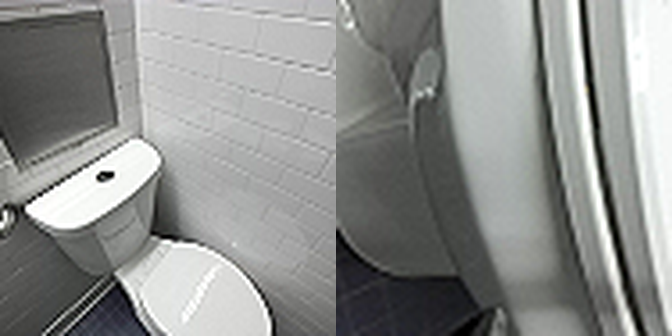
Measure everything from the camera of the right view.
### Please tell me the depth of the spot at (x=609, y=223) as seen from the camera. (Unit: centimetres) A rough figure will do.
The spot at (x=609, y=223) sits about 16 cm away.

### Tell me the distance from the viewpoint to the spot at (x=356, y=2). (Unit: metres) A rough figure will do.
Close to 0.53 m.

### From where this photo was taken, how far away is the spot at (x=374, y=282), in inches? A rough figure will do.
It's 23 in away.

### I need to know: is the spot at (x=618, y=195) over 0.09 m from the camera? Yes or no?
yes

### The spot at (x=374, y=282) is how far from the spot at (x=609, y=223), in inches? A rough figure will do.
Around 20 in, point to point.

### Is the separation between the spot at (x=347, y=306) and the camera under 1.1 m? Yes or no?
yes

